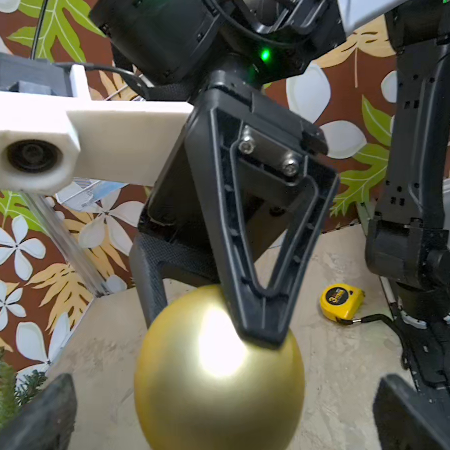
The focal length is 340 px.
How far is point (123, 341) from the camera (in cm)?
70.2
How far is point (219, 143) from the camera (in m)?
0.124
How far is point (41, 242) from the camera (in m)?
0.855
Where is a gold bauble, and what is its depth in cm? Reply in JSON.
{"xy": [217, 390], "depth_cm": 9.1}
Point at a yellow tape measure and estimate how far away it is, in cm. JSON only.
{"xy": [340, 301], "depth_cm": 50.9}
